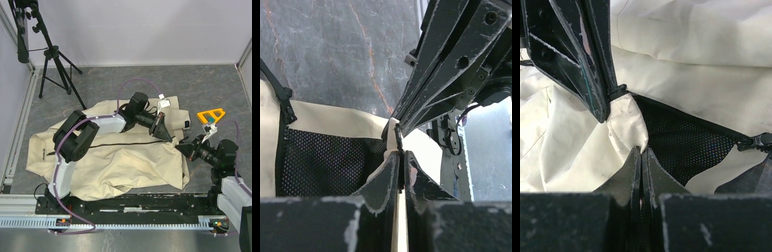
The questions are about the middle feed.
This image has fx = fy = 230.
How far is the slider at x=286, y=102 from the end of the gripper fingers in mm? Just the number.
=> 116
